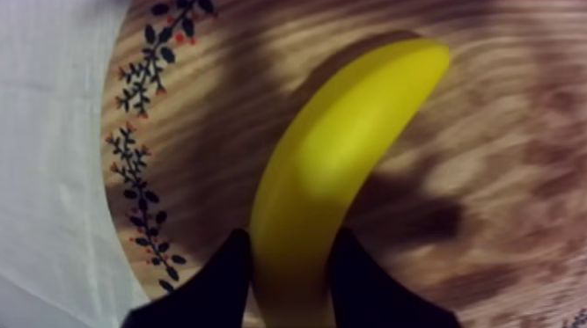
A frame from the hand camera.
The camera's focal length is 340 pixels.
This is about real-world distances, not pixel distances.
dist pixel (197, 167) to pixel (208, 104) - 3 centimetres
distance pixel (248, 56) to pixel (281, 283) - 8 centimetres
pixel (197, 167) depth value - 14 centimetres
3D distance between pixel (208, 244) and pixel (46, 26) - 14 centimetres
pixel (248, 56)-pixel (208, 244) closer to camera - pixel (248, 56)
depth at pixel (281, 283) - 11 centimetres
